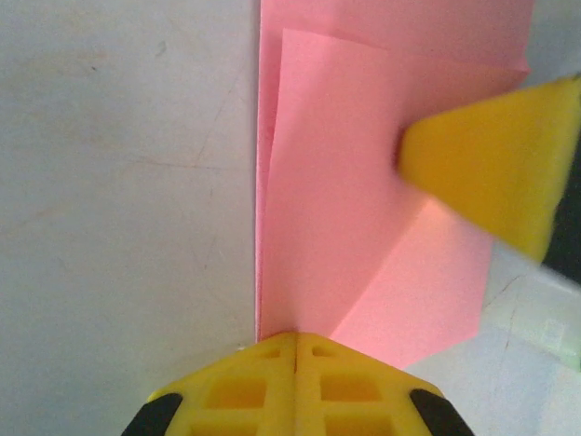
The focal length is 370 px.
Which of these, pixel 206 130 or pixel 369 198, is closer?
pixel 206 130

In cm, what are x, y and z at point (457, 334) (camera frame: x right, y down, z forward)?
(6.3, 4.4, 13.8)

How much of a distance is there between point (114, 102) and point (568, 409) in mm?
320

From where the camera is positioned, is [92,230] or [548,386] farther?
[548,386]

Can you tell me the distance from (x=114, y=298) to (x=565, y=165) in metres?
0.084

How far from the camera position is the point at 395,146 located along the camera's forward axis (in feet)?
0.312

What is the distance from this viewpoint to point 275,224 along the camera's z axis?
0.081 metres

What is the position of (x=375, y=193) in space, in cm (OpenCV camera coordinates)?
(2.2, -0.6, 9.6)

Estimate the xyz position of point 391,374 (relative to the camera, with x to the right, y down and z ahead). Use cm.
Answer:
(1.9, 3.0, 6.9)

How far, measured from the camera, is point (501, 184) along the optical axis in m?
0.072

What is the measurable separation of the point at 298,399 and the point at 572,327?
22.1 centimetres

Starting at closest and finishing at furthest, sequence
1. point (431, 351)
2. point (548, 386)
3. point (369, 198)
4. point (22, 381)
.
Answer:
point (22, 381) < point (369, 198) < point (431, 351) < point (548, 386)

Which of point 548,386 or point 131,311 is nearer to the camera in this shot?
point 131,311

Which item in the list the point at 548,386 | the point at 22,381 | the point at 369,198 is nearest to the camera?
the point at 22,381

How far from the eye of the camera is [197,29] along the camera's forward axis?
62 mm

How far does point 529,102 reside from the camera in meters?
0.068

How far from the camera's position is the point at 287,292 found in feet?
0.287

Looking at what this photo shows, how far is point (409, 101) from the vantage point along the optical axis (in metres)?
0.094

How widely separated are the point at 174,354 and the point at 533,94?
8.6cm

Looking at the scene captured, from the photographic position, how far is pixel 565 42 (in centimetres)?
12.9

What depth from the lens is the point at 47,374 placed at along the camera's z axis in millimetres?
63

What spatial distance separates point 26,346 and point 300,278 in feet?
0.179
